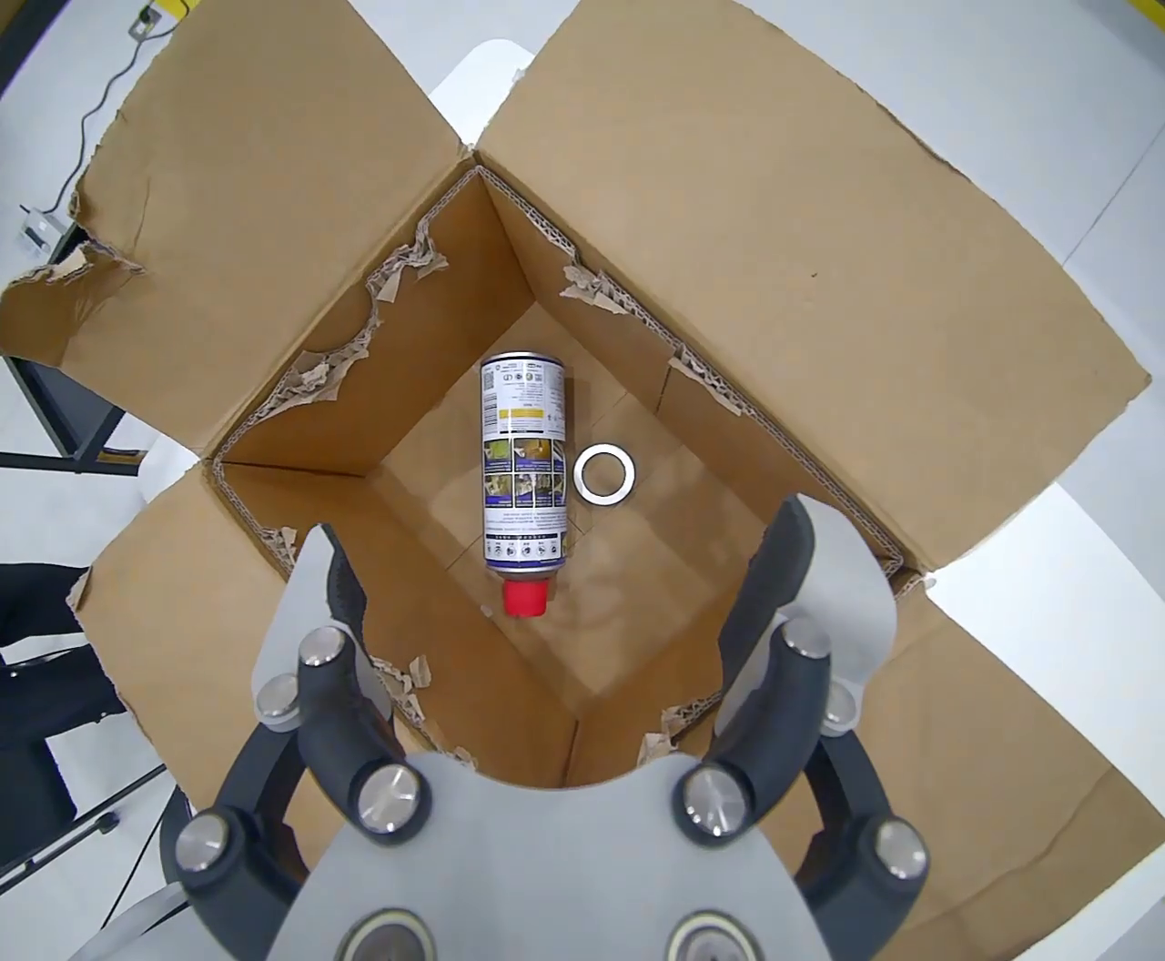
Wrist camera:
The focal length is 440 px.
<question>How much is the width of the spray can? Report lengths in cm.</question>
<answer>6.3 cm</answer>
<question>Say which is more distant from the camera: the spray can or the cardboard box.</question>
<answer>the spray can</answer>
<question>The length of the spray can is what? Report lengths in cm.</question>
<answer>19.9 cm</answer>
